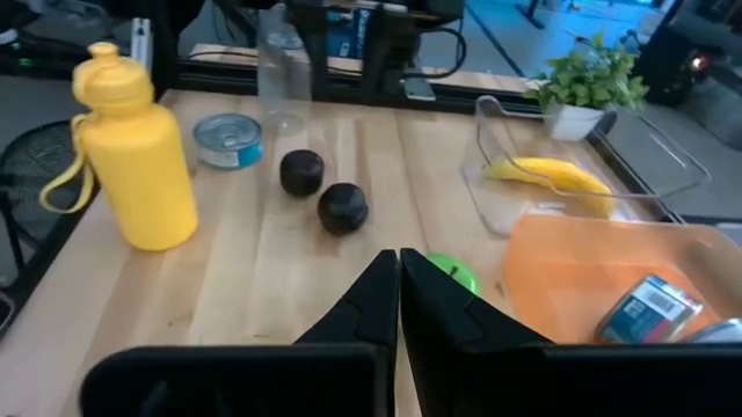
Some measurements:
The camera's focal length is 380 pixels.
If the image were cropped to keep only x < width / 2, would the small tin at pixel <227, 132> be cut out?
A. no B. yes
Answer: A. no
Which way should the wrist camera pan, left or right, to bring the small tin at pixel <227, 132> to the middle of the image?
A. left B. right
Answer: A. left
